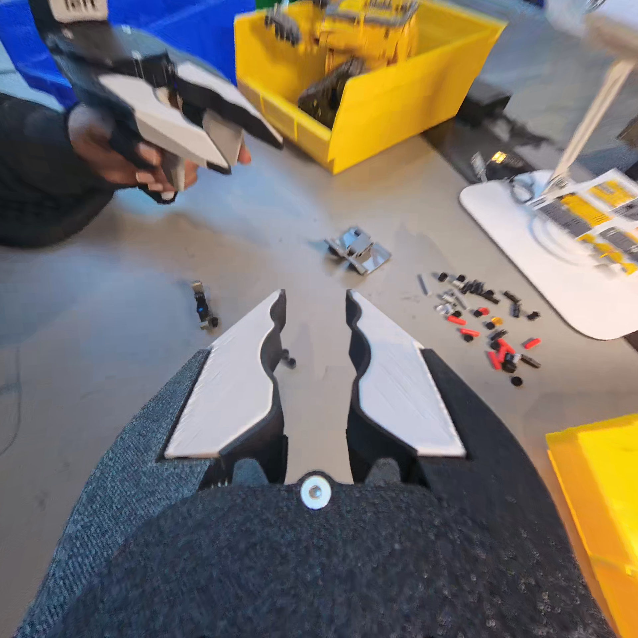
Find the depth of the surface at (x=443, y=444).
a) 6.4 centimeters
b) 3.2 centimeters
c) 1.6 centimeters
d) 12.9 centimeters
a)
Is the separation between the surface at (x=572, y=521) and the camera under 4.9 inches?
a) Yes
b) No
b)
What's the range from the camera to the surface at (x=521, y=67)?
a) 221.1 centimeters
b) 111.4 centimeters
a)
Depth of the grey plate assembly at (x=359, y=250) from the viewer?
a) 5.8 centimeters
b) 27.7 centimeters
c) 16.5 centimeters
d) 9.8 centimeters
b)
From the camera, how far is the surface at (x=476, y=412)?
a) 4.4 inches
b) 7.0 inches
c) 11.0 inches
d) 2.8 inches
d)
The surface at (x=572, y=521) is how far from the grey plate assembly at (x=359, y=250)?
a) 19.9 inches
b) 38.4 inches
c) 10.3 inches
c)
